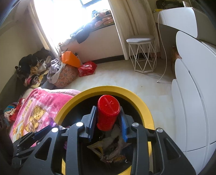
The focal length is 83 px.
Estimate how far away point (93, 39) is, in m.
1.23
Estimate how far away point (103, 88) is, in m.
0.24
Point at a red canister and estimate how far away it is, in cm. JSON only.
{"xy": [108, 113], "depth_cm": 9.7}
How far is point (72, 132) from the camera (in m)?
0.06
